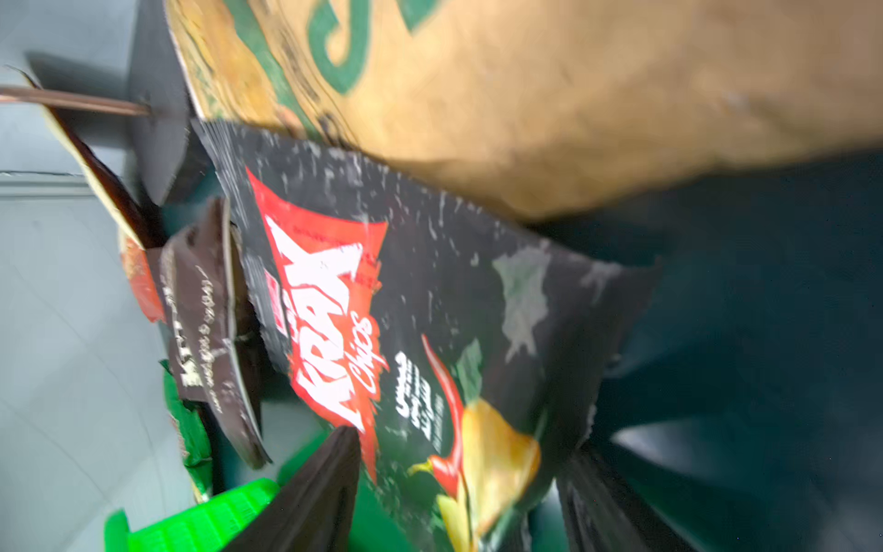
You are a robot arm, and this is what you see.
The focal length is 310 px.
> How much lateral travel brings the tool tip in line with the green basket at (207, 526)?
[1] 173mm to the right
[2] 173mm to the left
[2] 173mm to the left
> What is the distance between the camera and the bag at (443, 330)?
[1] 95mm
[2] 193mm
[1] 95mm
> Please give the horizontal and the vertical move that line up the jaws with the bag at (443, 330).
[1] 3mm to the left; 30mm down
[2] 3mm to the left; 30mm up
[2] 3mm to the left; 30mm up
> In the approach direction, what's the distance between the fingertips and the green basket?
[1] 55mm
[2] 12mm
[3] 5mm
[4] 25mm
[1] 55mm
> To aim straight at the green basket, how far up or down in the gripper's frame should the gripper travel?
[1] 159mm down
[2] 159mm up
[1] 159mm down
